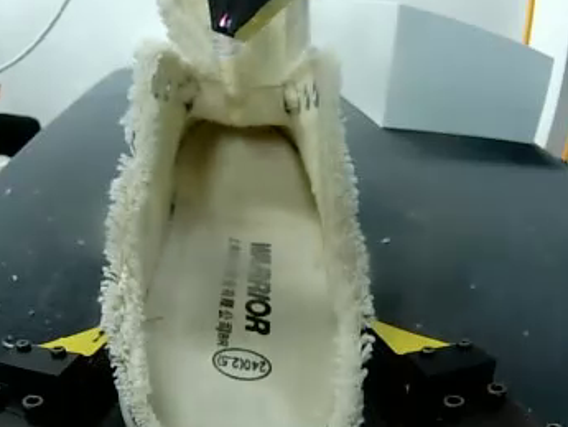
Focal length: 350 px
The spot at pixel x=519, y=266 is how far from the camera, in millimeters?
around 190 mm
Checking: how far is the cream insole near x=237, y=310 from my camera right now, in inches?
around 5 in
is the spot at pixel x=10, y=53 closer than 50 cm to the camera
no
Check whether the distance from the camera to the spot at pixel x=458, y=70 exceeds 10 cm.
yes
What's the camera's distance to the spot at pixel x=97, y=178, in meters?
around 0.23 m
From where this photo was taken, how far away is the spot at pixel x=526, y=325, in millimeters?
around 149 mm
